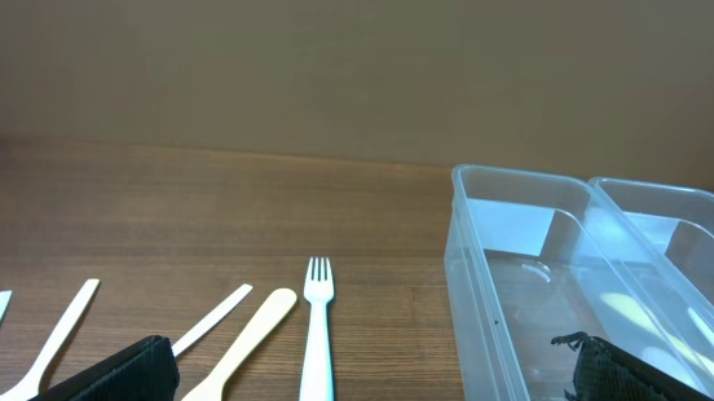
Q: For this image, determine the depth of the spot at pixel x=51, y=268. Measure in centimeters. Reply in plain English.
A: The spot at pixel x=51, y=268 sits 36.6 centimeters from the camera.
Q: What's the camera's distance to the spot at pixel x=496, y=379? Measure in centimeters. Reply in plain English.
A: The spot at pixel x=496, y=379 is at a depth of 20.1 centimeters.
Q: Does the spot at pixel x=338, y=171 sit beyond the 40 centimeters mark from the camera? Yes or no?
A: yes
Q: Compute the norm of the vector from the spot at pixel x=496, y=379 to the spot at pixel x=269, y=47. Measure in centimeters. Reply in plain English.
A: The straight-line distance between the spot at pixel x=496, y=379 and the spot at pixel x=269, y=47 is 47.8 centimeters.
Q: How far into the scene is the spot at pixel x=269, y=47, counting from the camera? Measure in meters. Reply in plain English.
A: From where the picture was taken, the spot at pixel x=269, y=47 is about 0.542 meters away.
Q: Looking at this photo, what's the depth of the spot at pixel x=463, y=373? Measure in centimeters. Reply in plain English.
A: From where the picture was taken, the spot at pixel x=463, y=373 is about 30.1 centimeters away.
